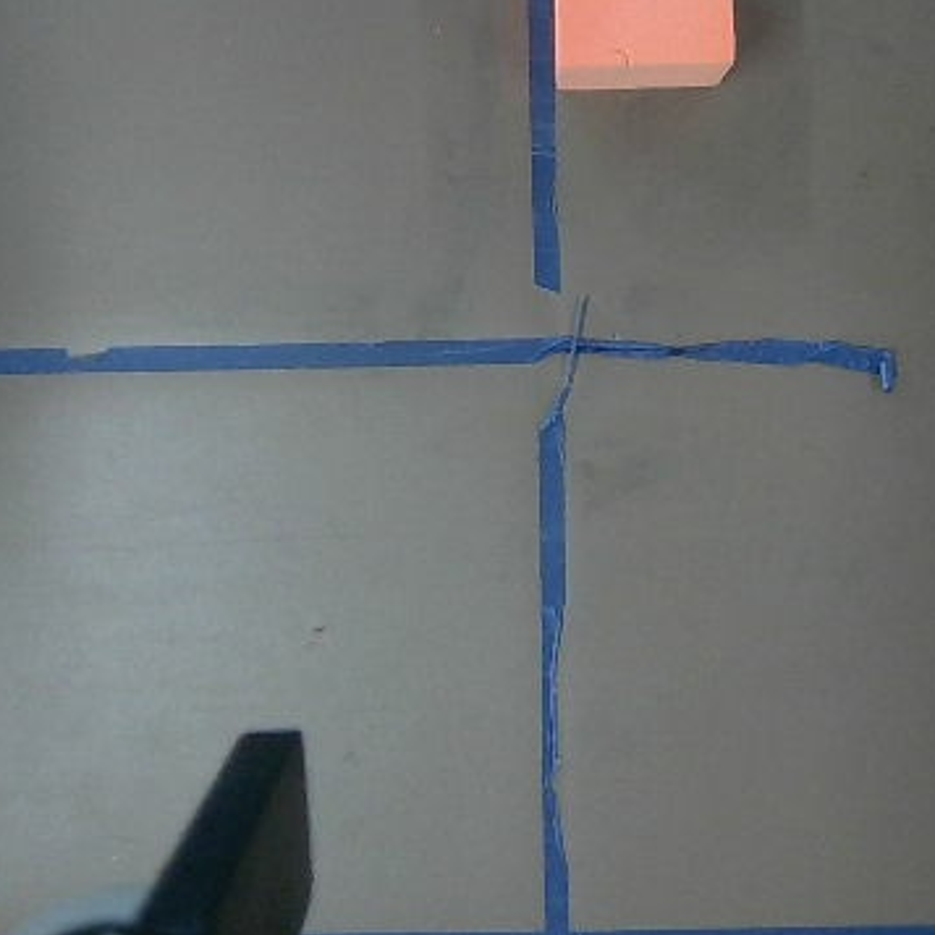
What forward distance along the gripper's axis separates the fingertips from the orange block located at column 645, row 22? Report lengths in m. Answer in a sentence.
Ignoring sideways offset, the orange block located at column 645, row 22 is ahead of the fingertips along the approach axis by 0.269 metres.
